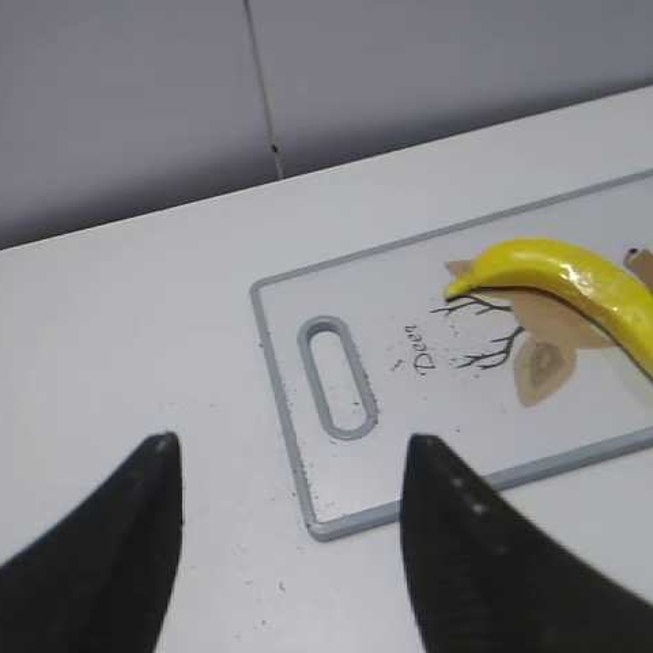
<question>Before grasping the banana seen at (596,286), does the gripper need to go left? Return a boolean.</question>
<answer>false</answer>
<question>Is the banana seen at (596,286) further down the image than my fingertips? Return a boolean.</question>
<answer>false</answer>
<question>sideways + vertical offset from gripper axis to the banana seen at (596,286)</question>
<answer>right: 21.2 cm, then down: 7.5 cm</answer>
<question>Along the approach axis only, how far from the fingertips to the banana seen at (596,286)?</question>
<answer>33.4 cm</answer>
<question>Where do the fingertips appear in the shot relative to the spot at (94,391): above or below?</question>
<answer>below</answer>
